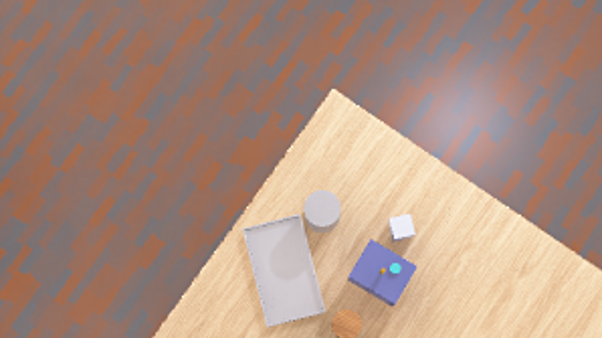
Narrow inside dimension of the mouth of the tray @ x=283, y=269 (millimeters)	79
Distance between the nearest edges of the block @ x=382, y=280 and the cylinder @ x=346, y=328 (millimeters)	37
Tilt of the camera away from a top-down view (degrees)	13
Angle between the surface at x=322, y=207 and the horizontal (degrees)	0
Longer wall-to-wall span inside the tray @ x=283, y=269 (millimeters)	138
